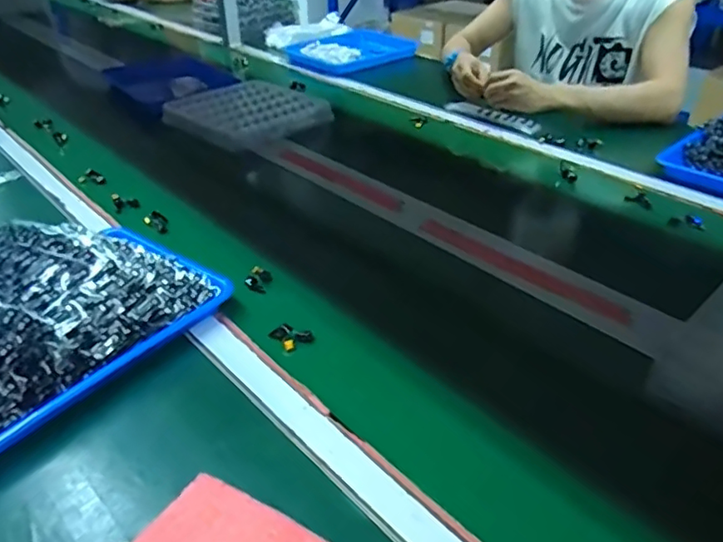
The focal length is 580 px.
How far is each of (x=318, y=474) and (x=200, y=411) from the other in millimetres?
127

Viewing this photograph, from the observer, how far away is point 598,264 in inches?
55.67

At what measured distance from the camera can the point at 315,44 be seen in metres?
1.574

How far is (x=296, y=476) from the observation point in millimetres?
510

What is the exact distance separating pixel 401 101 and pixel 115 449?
1.004 meters

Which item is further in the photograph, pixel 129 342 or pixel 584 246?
pixel 584 246

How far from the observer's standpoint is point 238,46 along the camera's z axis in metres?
1.604

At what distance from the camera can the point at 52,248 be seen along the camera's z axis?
1.966 feet

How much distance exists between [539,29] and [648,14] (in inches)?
9.12

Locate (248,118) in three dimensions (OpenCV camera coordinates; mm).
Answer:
(-216, -292, 1108)

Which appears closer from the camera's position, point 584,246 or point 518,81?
point 518,81

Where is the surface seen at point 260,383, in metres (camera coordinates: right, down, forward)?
(-0.100, 0.112, 0.577)

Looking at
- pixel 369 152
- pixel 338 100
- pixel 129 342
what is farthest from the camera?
pixel 369 152

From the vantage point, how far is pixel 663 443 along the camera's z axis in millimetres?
890

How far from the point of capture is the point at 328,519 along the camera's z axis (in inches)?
19.61

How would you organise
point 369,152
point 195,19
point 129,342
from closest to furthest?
point 129,342 → point 195,19 → point 369,152

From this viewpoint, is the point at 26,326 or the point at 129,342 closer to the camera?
the point at 26,326

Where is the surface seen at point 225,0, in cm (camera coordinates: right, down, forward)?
(-37.4, -74.2, 158.9)

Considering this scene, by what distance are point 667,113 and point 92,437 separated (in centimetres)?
110.5

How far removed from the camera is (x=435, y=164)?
2.021 metres

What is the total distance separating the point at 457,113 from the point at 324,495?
0.894 meters

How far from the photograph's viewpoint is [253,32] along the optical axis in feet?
5.656

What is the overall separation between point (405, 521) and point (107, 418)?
0.960ft
